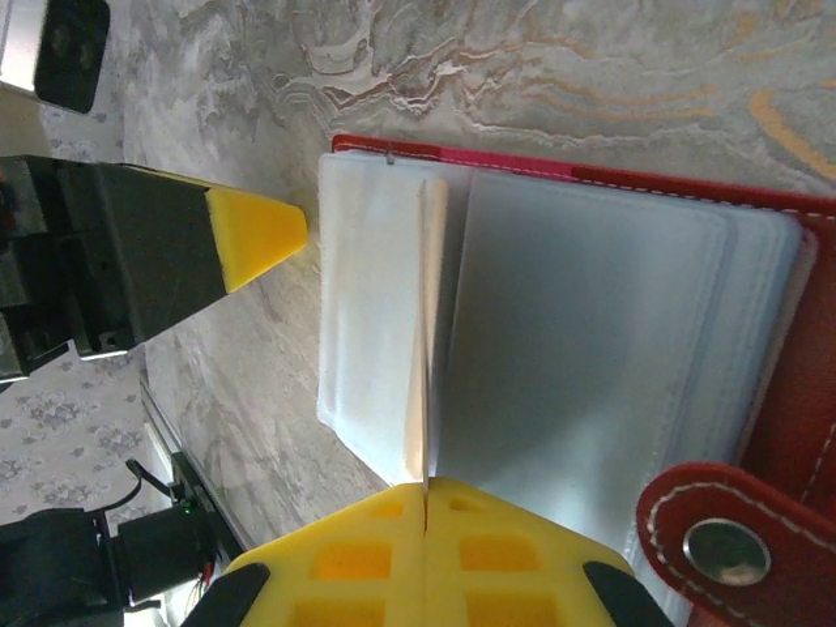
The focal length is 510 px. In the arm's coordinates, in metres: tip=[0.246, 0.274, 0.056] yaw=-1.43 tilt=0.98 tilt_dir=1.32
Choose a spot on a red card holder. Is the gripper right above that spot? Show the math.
Red card holder: pixel (793, 431)
Where the gripper would land: (524, 469)
Gap right in the image ~ 0.044 m
Gap up in the image ~ 0.018 m
Image right, in the arm's axes = (cos(yaw), sin(yaw)) = (cos(-1.43), sin(-1.43)) = (0.140, -0.990)
Image up, in the arm's axes = (-sin(yaw), cos(yaw)) = (0.990, 0.140)
Move = gap right * image right + gap up * image up = 0.044 * (0.140, -0.990) + 0.018 * (0.990, 0.140) = (0.024, -0.041) m
Goal = tip + move = (0.246, 0.274) + (0.024, -0.041) = (0.270, 0.233) m
Length of the move = sqrt(0.024**2 + (-0.041)**2) = 0.048 m
Lined up (within 0.02 m)? 0.048 >= 0.02, so no
